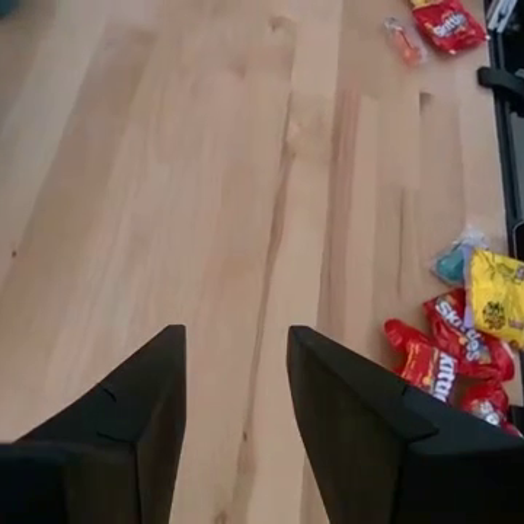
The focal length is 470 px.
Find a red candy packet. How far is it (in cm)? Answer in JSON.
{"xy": [481, 354], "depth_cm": 37.9}
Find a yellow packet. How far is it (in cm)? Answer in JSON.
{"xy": [504, 278], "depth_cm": 39.9}
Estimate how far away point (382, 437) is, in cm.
6.5
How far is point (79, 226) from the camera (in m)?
0.363
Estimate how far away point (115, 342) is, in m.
0.335
